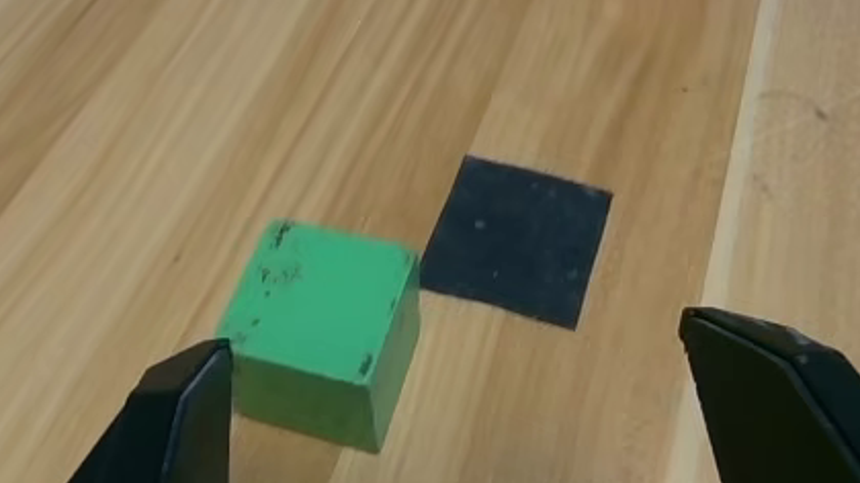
width of the black square located at column 517, row 234? A rough figure will do.
=> approx. 5 cm
What is the distance between the camera and the black square located at column 517, row 234? A rough figure will do.
=> approx. 25 cm
What's the depth of the small matte green cube located at column 322, row 320 in this frame? A rough figure will do.
=> approx. 19 cm
